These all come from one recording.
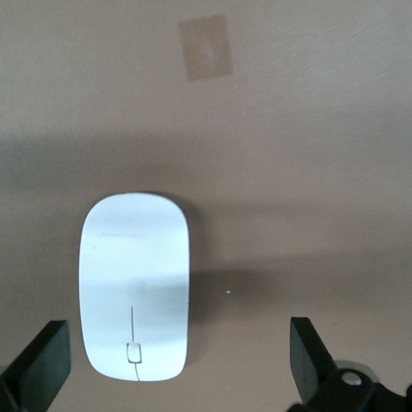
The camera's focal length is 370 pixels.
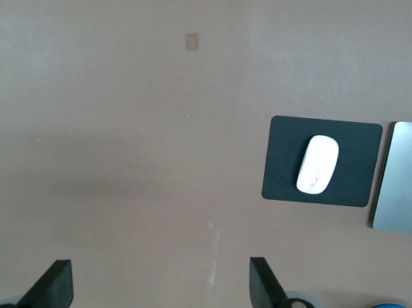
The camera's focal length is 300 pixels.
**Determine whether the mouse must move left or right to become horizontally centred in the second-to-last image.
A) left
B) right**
B) right

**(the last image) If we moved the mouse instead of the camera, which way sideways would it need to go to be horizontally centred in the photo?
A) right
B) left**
B) left

